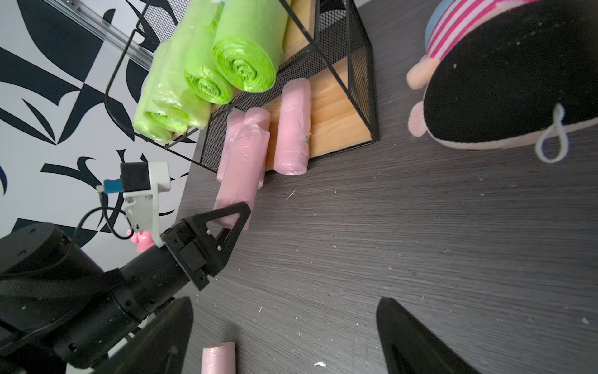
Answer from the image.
If a background remover erased everything farther away than the nearer of the pink roll at (291, 156) and the green roll at (252, 25), would the pink roll at (291, 156) be erased?
[1] no [2] yes
[2]

Suppose both were swapped for identical balls at the same spots. Which ball would appear tinier, the green roll at (252, 25) or the pink roll at (291, 156)?
[1] the pink roll [2] the green roll
[1]

A horizontal line sweeps down the photo from the top edge. Which of the green roll at (252, 25) or the pink roll at (291, 156) does it touch first?
[1] the green roll [2] the pink roll
[1]

